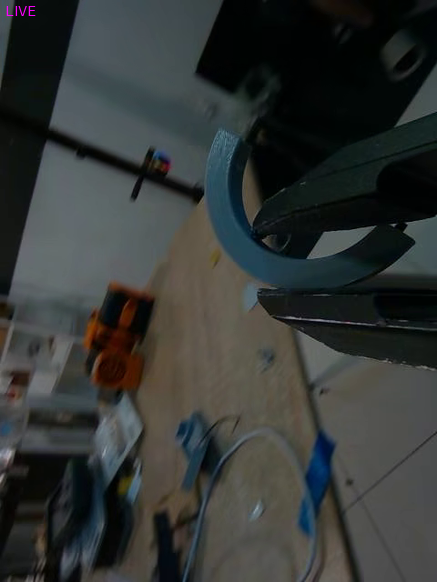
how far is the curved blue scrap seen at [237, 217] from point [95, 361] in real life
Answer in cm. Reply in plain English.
63.7 centimetres
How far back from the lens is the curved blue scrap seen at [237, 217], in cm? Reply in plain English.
The depth is 10.6 centimetres.
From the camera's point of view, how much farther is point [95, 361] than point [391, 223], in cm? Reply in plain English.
60.6 centimetres farther.
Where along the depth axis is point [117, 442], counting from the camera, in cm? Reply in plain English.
Somewhere near 62.1 centimetres.
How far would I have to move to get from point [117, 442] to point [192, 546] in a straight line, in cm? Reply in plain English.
Roughly 27.9 centimetres.
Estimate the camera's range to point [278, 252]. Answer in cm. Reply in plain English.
Roughly 10.0 centimetres from the viewpoint.
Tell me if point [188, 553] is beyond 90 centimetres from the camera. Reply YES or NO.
NO
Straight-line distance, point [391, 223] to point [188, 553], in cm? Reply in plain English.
Straight line: 43.0 centimetres.
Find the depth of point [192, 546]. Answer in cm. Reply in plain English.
I'd say 38.0 centimetres.
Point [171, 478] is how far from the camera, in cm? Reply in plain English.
Around 48.3 centimetres.
